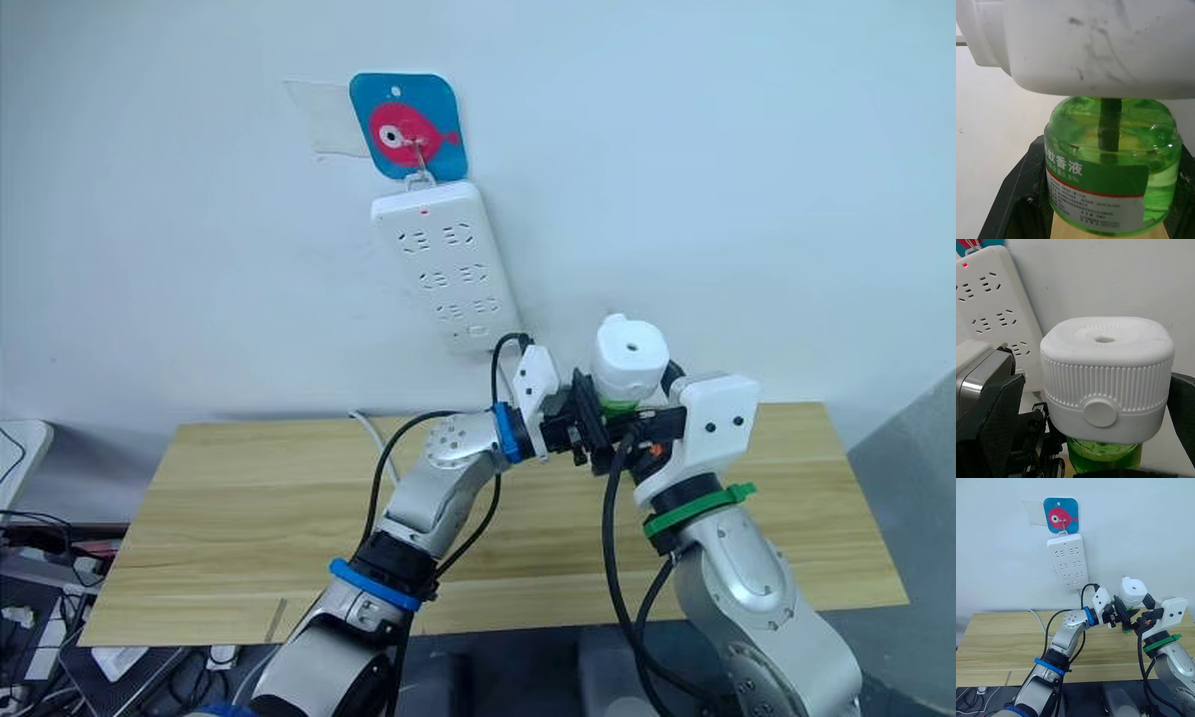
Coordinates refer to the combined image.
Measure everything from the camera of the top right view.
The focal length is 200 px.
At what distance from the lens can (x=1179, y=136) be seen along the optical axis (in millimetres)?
62

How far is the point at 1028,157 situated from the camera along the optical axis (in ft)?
0.229

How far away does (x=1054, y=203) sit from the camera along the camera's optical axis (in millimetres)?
64

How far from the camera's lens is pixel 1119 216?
5.6 cm

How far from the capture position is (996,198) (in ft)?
0.192

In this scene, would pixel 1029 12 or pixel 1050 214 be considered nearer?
pixel 1029 12

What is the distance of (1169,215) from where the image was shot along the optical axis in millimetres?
66

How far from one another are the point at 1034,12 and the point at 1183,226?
7.4 centimetres

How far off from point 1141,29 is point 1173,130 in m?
0.035

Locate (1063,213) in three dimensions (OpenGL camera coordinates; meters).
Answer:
(-0.004, -0.030, -0.062)

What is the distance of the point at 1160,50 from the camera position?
1.62 inches

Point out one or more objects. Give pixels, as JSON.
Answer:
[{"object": "clear green liquid bottle", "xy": [1110, 165]}]

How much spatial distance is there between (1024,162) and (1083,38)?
0.046 meters

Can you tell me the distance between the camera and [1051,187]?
63 mm

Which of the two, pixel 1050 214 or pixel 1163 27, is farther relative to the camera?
pixel 1050 214

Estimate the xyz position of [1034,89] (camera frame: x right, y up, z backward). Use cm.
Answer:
(-1.1, 0.8, -5.1)

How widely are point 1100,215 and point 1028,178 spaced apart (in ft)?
0.081
